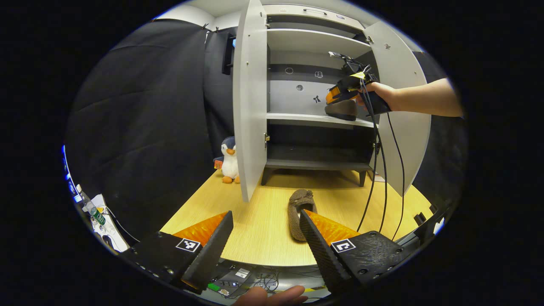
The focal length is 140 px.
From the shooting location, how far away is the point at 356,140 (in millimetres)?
637

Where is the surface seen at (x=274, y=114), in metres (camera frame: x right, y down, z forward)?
(0.013, -0.166, 0.469)

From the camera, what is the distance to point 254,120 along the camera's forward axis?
30.4 cm

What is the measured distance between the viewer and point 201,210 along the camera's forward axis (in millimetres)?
391

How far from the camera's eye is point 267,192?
50.8 cm

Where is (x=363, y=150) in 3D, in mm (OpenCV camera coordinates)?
(434, -22, 537)

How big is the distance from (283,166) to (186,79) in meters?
0.959

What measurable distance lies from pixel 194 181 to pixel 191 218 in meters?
0.639

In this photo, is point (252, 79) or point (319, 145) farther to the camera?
point (319, 145)

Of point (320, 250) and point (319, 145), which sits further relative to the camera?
point (319, 145)

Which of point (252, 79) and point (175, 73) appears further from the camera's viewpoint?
point (175, 73)

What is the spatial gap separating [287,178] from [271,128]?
31.4 cm

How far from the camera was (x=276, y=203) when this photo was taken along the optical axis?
0.446 metres

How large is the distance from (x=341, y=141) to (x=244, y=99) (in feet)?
2.177

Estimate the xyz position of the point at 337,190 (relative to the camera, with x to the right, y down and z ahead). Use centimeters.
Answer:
(26.9, 16.5, 49.0)

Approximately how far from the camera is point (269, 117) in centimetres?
45.0

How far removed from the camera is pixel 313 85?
64.3 centimetres

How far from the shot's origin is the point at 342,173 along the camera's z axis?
2.027ft

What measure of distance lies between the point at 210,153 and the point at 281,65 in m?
0.924

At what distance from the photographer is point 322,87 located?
642 mm

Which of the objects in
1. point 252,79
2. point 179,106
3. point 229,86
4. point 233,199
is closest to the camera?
point 252,79

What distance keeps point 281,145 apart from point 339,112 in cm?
35.2

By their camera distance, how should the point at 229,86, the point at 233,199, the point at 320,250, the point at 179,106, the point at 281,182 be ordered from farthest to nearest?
the point at 229,86
the point at 179,106
the point at 281,182
the point at 233,199
the point at 320,250
